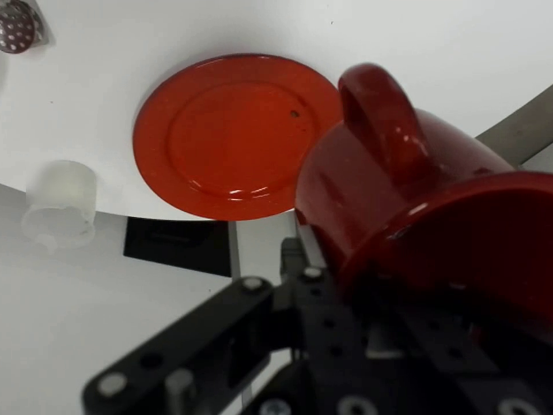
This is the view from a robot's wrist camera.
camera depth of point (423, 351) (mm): 94
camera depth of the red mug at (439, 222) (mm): 207
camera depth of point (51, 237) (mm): 512
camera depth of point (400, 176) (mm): 130
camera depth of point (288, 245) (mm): 164
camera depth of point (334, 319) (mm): 101
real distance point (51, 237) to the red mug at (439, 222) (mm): 472
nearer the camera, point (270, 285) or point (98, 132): point (270, 285)
